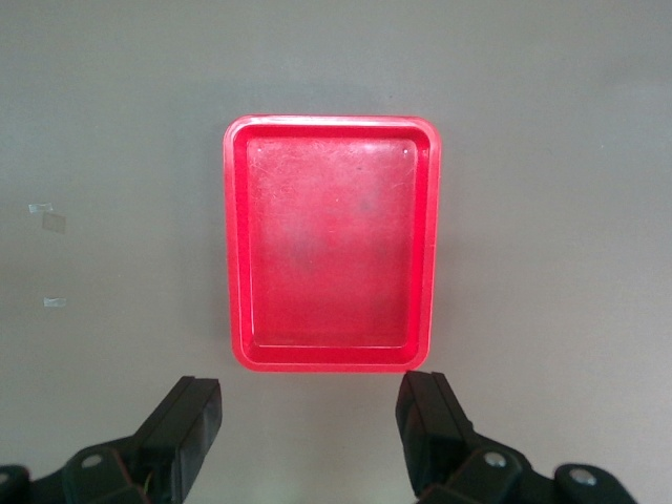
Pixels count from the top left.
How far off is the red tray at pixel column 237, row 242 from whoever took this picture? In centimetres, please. From the viewpoint of this photo, the red tray at pixel column 237, row 242 is 51.1 centimetres away.
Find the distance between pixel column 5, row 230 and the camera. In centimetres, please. The estimated depth of pixel column 5, row 230 from the camera is 54.2 centimetres.
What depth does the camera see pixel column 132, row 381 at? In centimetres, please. In this image, the depth of pixel column 132, row 381 is roughly 58.7 centimetres.
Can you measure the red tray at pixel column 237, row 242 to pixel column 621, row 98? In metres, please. The straight-line distance between the red tray at pixel column 237, row 242 and pixel column 621, row 98 is 0.514 metres.
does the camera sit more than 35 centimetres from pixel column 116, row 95 Yes
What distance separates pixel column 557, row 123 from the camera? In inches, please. Pixel column 557, row 123 is at a depth of 20.2 inches.
